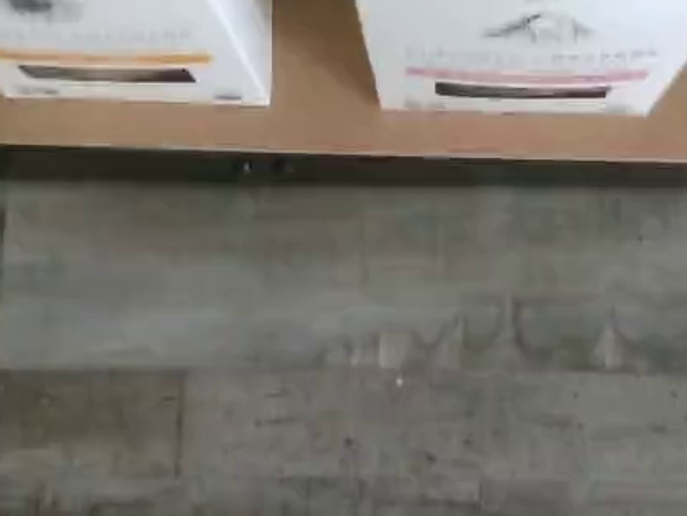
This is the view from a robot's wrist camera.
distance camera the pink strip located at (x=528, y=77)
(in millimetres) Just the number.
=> 373
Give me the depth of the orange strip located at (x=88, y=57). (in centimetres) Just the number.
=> 39.4
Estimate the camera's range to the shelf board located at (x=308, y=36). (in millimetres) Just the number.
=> 451
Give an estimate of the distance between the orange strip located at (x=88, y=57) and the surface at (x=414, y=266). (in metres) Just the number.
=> 0.192
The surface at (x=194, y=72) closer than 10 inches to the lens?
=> no
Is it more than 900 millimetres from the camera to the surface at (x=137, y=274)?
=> no
